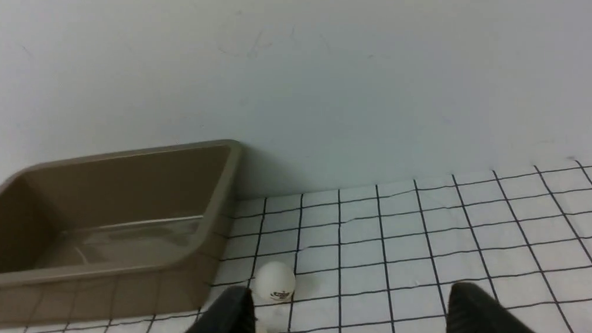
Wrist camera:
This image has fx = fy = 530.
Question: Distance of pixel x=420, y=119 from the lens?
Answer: ~62.9 centimeters.

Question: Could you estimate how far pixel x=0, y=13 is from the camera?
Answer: ~61.9 centimeters.

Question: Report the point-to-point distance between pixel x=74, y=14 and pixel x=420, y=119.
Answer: ~40.6 centimeters.

